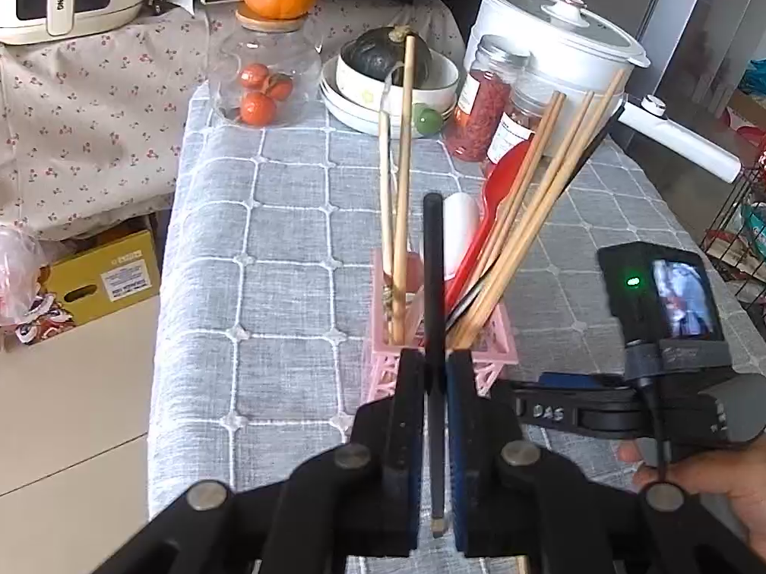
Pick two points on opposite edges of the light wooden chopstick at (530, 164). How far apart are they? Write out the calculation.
True span ≈ 12.1 cm
Opposite edges: (478, 278), (563, 94)
Span in the image = sqrt((563 - 478)^2 + (278 - 94)^2) = 203 px
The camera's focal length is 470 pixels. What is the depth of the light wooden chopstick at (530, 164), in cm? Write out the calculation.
Distance = focal length * true span / span in the image = 470 * 12.1 / 203 = 28.0 cm
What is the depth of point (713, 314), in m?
0.238
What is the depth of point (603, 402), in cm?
20.7
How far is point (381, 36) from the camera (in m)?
0.508
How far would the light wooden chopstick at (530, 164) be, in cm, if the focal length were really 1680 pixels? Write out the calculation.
Distance = focal length * true span / span in the image = 1680 * 12.1 / 203 = 100.1 cm
